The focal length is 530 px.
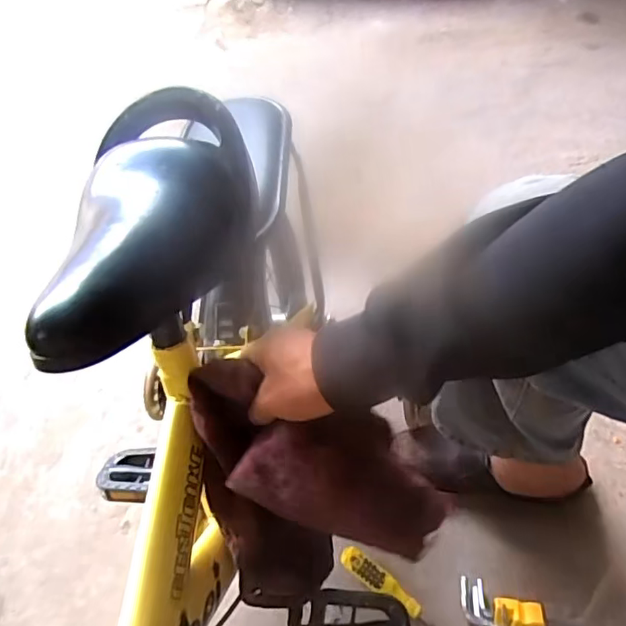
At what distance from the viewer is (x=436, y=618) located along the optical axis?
64.7 cm

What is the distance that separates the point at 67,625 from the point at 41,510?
0.164 m

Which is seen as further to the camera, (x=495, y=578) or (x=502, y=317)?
(x=495, y=578)

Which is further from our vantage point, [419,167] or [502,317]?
[419,167]

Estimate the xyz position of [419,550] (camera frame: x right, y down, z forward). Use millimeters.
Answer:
(82, 180, 417)

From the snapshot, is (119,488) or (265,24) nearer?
(119,488)

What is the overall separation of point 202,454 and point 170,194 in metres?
0.199

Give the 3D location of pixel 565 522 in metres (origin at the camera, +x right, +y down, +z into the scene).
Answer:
(0.330, 0.272, 0.697)

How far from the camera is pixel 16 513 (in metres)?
0.797

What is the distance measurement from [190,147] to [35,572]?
0.635 m

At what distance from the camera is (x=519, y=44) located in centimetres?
161.9

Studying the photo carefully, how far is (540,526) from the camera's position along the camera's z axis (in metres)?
0.699

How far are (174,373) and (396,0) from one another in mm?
1843

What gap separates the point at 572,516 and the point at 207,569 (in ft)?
1.627

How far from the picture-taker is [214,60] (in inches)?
71.69

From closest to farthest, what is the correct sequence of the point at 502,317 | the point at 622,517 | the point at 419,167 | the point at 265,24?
the point at 502,317
the point at 622,517
the point at 419,167
the point at 265,24

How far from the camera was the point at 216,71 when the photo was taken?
6.062 ft

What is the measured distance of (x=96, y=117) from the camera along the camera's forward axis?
1996 millimetres

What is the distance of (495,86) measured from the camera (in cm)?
145.1

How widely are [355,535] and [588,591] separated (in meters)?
0.418

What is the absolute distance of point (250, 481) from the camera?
0.402m

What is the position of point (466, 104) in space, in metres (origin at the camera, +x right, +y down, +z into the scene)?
(0.419, -0.570, 1.392)

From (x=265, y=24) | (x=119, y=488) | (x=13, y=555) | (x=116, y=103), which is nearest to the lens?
(x=119, y=488)
